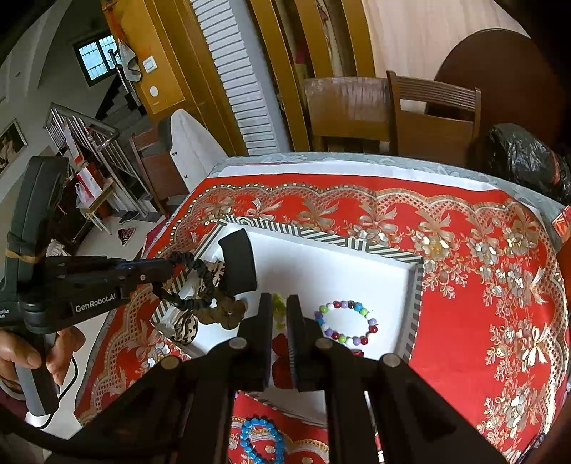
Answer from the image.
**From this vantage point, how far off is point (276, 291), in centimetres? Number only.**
30.1

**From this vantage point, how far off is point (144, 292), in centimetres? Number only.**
36.4

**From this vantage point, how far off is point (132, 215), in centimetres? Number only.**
218.2

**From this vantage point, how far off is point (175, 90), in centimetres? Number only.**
81.0

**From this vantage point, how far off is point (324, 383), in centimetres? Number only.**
6.7

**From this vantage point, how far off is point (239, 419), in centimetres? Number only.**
19.7

